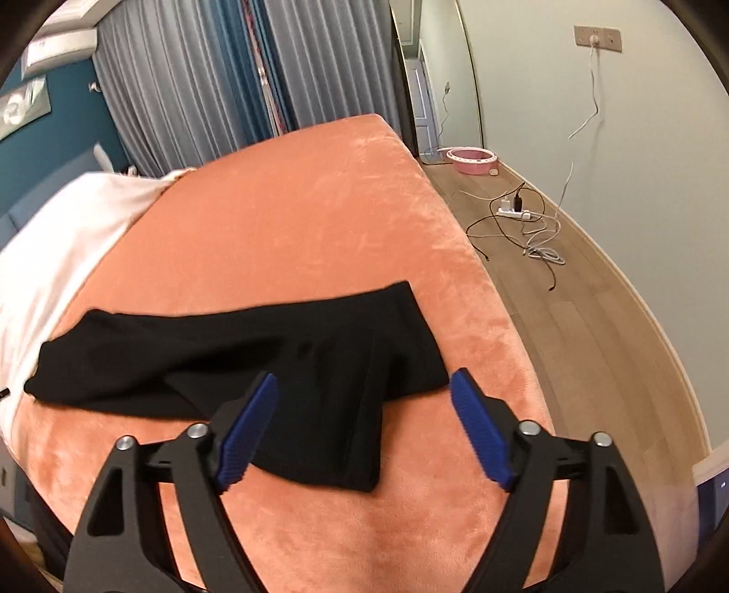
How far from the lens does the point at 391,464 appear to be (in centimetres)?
16.7

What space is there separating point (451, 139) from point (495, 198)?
1.460 m

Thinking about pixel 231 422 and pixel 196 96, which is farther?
pixel 196 96

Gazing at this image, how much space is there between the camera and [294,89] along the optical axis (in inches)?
58.22

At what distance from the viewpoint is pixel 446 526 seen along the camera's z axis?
0.126 metres

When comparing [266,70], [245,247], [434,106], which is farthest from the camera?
[434,106]

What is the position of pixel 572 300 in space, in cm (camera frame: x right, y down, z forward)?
(73.2, 1.3, 78.1)

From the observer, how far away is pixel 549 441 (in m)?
0.061

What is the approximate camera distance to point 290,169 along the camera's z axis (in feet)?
2.388

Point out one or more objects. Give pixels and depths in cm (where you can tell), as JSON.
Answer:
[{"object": "power strip", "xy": [515, 214], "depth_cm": 114.1}, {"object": "pants", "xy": [228, 361], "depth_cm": 25.3}, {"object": "pink round bowl", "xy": [472, 160]}]

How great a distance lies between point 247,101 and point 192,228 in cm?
154.3

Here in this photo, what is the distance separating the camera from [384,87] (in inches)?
58.72

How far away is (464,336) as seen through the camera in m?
0.232

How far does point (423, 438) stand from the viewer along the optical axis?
0.577 ft

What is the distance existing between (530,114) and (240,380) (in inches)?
61.28

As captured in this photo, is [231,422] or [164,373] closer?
[231,422]

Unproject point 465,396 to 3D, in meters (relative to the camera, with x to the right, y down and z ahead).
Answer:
(0.039, 0.037, 0.095)

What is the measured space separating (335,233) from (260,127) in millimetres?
1810
